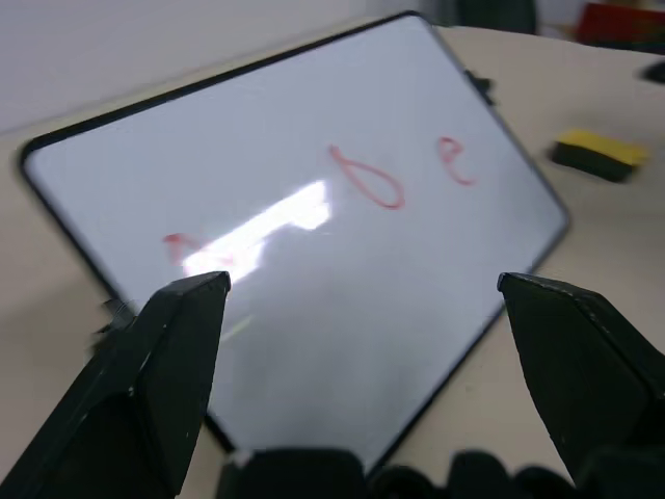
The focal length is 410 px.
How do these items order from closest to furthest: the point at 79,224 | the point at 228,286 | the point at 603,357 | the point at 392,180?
the point at 603,357, the point at 228,286, the point at 79,224, the point at 392,180

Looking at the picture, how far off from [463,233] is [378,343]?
0.097m

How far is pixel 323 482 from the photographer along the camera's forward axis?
54 mm

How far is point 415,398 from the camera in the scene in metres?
0.203

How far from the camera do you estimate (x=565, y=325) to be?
7.6 centimetres

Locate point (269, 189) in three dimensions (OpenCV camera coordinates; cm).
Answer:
(-3.1, -3.0, 19.9)

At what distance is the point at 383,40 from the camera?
0.265m

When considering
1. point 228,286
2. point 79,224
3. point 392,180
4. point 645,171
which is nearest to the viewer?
point 228,286

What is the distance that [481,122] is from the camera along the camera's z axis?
0.960 feet

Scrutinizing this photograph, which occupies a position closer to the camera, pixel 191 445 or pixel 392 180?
pixel 191 445

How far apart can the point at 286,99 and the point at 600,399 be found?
197 mm

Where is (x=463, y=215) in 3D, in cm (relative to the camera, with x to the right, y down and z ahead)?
(8.3, -2.2, 25.8)

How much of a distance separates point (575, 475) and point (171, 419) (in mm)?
73

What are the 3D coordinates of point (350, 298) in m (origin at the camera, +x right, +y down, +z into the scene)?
(0.009, 0.023, 0.201)

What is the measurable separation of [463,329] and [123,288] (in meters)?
0.175

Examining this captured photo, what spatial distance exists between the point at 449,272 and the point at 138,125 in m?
0.177

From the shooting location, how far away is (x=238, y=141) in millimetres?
199

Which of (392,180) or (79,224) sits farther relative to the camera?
(392,180)

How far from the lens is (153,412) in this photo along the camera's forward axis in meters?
0.062

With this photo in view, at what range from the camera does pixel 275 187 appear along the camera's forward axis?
0.201 m

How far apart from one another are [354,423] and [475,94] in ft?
0.800

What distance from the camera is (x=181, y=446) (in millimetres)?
71
